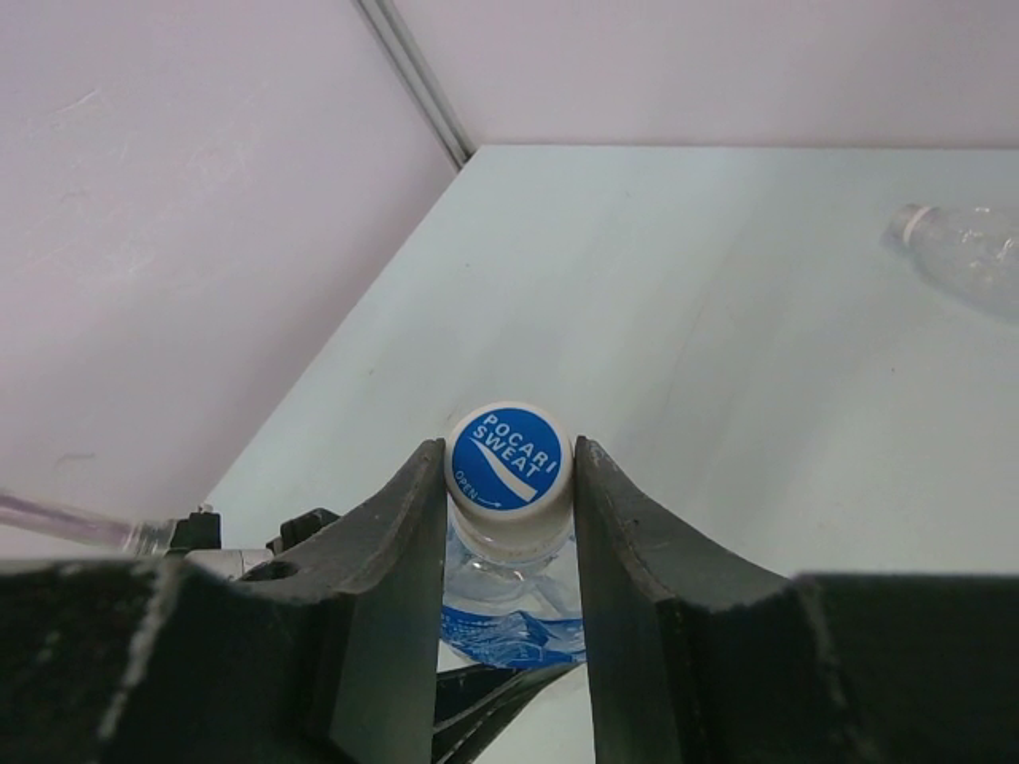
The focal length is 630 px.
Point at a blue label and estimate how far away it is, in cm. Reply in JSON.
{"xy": [507, 454], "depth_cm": 13.3}
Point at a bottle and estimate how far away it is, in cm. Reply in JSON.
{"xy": [511, 584], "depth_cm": 18.0}
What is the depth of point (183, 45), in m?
0.619
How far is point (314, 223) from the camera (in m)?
0.775
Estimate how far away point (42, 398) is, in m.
0.603
